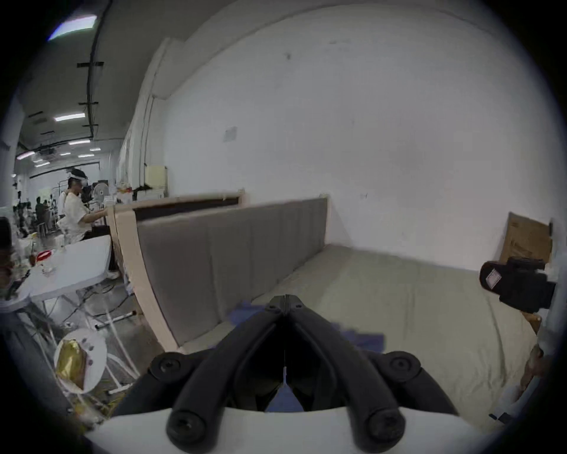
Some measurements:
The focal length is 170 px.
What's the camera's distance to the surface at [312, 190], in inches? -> 49.9 in.
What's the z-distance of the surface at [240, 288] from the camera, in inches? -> 20.6 in.
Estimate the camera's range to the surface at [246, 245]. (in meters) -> 0.519 m.
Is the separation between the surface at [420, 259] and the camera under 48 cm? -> No.
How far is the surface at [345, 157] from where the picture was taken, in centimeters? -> 108.3 cm.
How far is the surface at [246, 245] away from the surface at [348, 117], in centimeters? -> 114.3 cm.
